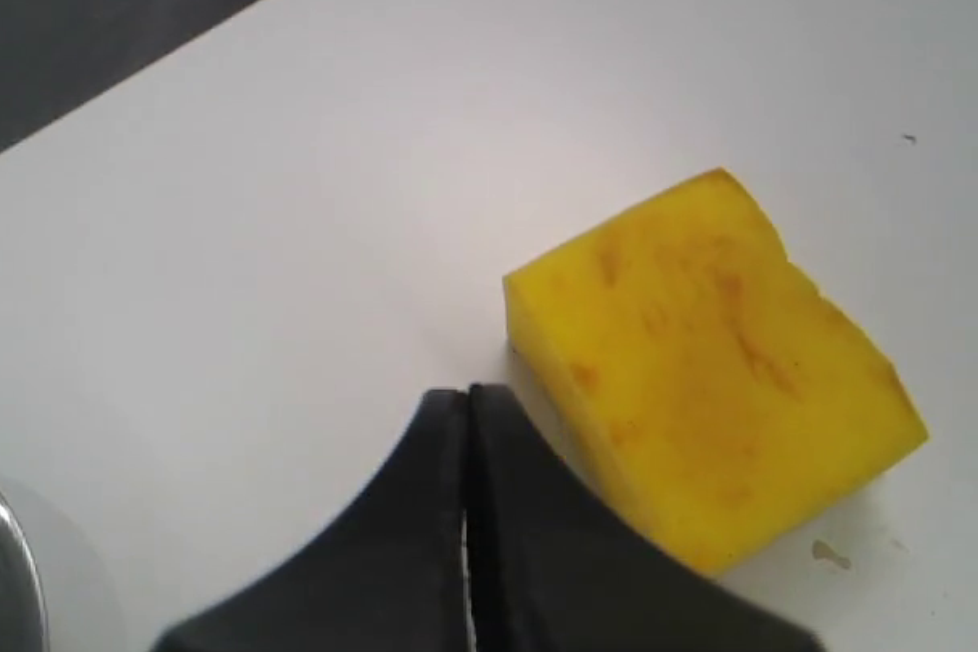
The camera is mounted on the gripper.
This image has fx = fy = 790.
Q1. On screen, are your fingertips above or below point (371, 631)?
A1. Above.

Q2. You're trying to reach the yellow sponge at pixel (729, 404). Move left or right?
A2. Right.

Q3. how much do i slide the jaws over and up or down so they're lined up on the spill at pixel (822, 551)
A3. 13.5 cm to the right, 13.5 cm down.

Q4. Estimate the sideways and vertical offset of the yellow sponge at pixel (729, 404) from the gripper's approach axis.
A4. 8.9 cm to the right, 6.7 cm down.

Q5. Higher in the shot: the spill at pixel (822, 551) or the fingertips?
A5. The fingertips.

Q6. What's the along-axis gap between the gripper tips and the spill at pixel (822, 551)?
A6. 14.3 cm.

